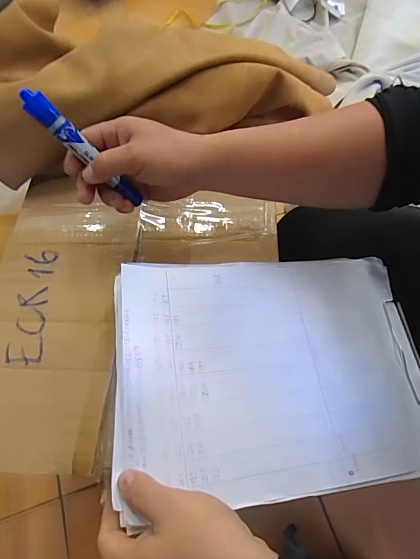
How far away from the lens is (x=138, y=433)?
0.301 meters

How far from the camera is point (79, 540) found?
2.010 ft

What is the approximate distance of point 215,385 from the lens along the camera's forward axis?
1.085ft

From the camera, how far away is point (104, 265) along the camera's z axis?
41.7 centimetres

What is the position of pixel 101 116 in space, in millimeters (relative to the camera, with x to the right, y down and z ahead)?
(-123, -185, 415)

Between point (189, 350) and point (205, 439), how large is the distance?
75mm

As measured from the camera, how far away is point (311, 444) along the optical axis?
1.057 ft

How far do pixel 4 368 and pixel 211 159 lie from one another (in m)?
0.283

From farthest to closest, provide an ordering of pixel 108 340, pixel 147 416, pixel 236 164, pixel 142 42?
pixel 142 42 > pixel 108 340 > pixel 236 164 > pixel 147 416

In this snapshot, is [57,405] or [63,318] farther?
[63,318]

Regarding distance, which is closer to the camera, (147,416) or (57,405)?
(147,416)

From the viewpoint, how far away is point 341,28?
1.102 m

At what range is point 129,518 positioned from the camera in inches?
10.50

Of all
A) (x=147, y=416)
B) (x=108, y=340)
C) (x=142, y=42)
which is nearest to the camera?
(x=147, y=416)

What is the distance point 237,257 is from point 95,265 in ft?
0.528

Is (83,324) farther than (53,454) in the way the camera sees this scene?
Yes

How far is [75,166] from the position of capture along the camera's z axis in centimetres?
34.9

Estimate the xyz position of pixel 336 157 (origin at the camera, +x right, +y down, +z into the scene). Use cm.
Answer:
(11.4, -11.0, 32.5)

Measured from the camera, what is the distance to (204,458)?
30.5 cm

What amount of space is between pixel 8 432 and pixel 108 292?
0.507 ft

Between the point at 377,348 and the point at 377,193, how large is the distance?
159 mm

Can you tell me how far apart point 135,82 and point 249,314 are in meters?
0.289

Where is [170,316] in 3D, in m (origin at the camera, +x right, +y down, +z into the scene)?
(-0.036, 0.034, 0.346)
